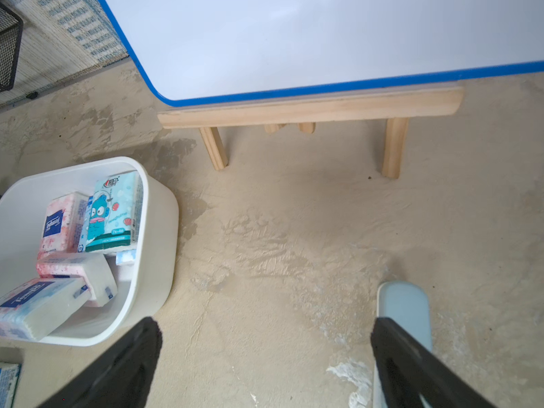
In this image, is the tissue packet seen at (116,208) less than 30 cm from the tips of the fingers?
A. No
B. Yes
B.
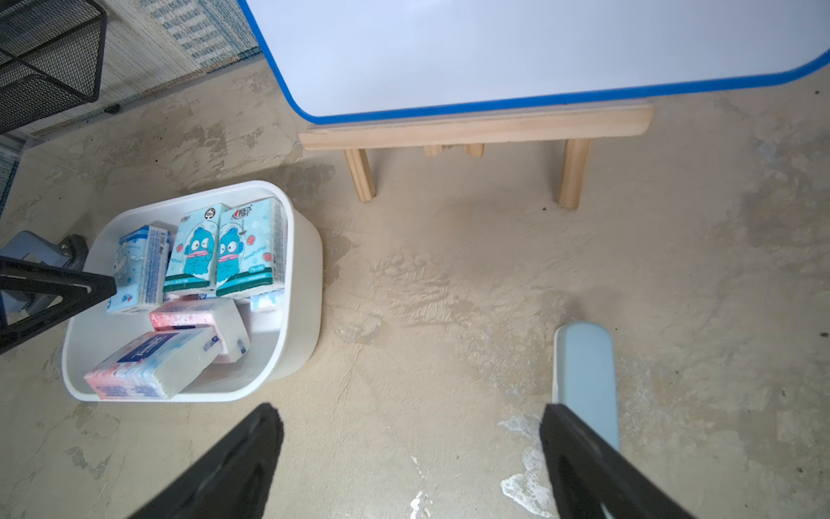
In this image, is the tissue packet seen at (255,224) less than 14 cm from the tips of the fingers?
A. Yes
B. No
B.
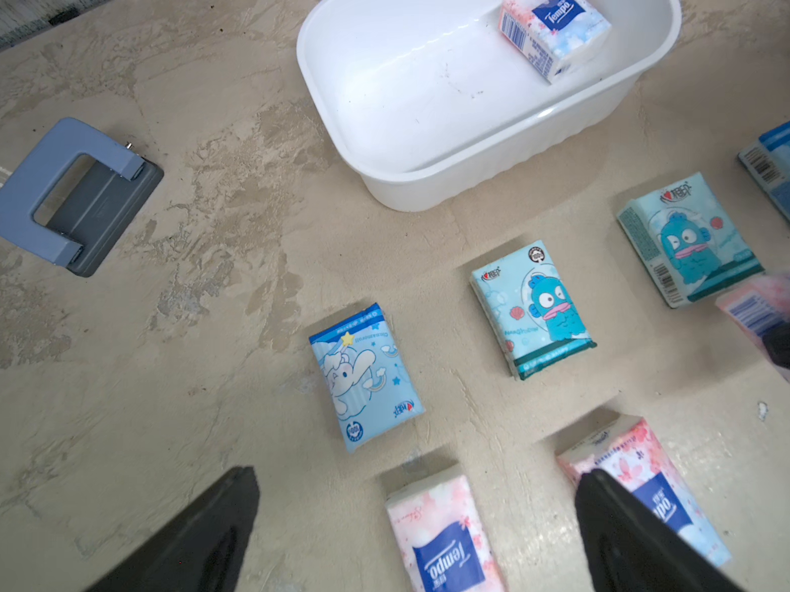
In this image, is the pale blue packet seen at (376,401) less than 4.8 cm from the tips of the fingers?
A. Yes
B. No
B.
